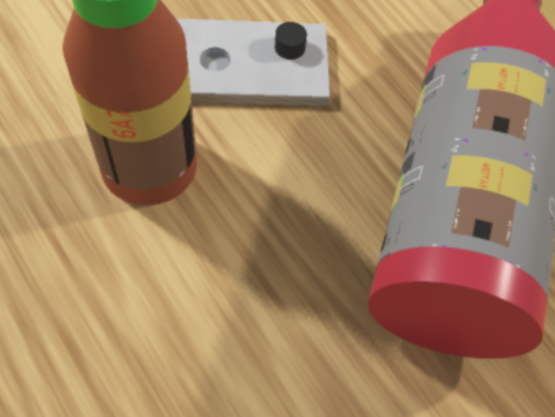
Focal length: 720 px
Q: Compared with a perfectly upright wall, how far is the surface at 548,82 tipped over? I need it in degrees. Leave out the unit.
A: 62
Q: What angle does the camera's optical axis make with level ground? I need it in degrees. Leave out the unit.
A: 61
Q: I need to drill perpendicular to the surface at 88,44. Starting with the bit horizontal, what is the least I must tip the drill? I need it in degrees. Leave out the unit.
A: 23
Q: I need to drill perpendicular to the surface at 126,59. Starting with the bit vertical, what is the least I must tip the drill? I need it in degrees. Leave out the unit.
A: 67
